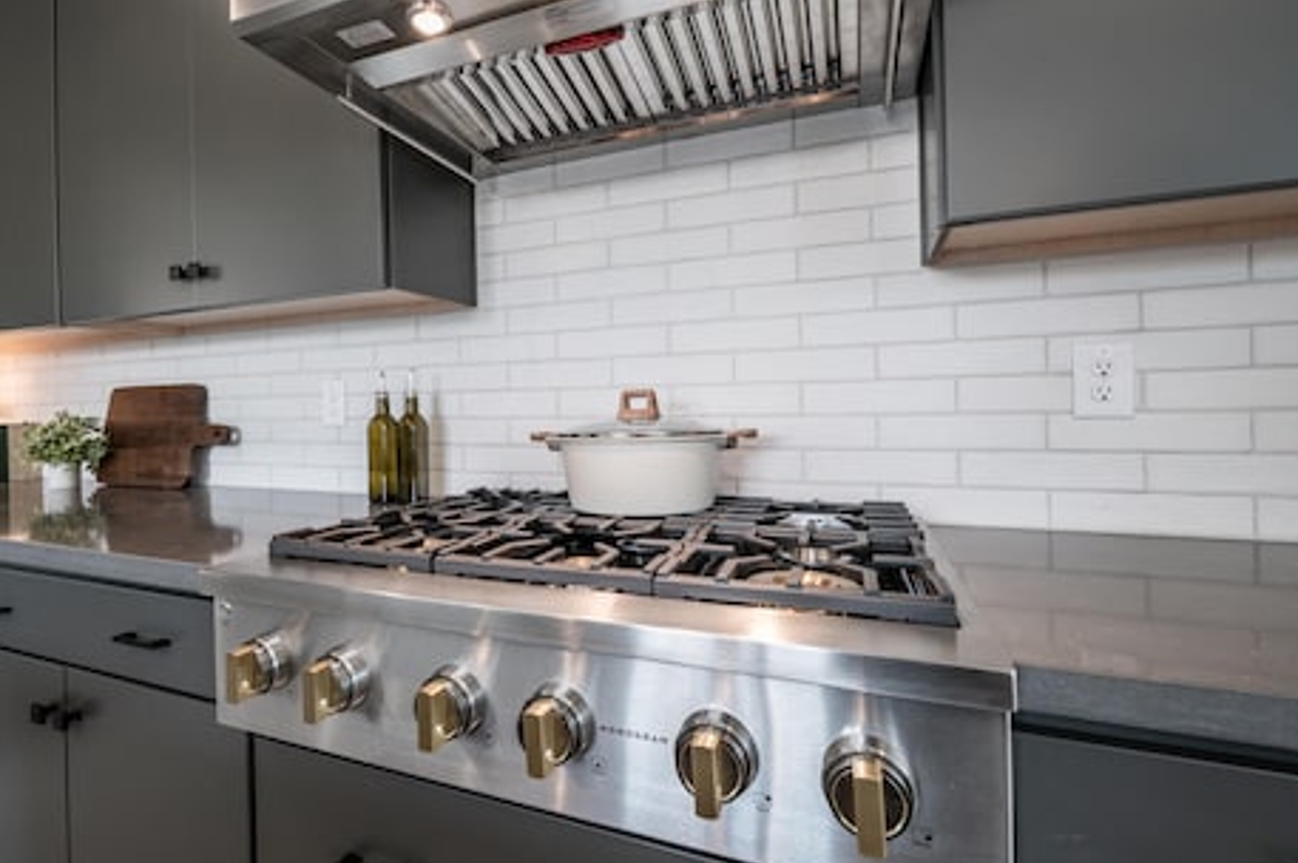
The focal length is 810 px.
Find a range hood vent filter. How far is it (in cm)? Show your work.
Location: (657, 69)
Edges: (401, 103), (850, 29)
Size in the image = sqrt((850 - 401)^2 + (103 - 29)^2) = 455 px
Physical size: about 72.3 cm
Distance = focal length * physical size / size in the image = 810 * 72.3 / 455 = 128.7 cm
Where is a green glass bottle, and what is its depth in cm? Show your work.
Location: (384, 449)
Edges: (382, 373), (384, 503)
Size in the image = sqrt((384 - 382)^2 + (503 - 373)^2) = 130 px
Physical size: about 27.1 cm
Distance = focal length * physical size / size in the image = 810 * 27.1 / 130 = 168.9 cm
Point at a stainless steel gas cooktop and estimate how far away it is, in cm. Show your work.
Location: (657, 552)
Edges: (282, 535), (935, 569)
Size in the image = sqrt((935 - 282)^2 + (569 - 535)^2) = 654 px
Physical size: about 89.2 cm
Distance = focal length * physical size / size in the image = 810 * 89.2 / 654 = 110.5 cm
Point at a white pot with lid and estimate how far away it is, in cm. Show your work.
Location: (640, 461)
Edges: (532, 438), (756, 435)
Size in the image = sqrt((756 - 532)^2 + (438 - 435)^2) = 224 px
Physical size: about 35.8 cm
Distance = focal length * physical size / size in the image = 810 * 35.8 / 224 = 129.5 cm
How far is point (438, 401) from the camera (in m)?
1.755
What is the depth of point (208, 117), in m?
1.599
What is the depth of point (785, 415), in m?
1.452
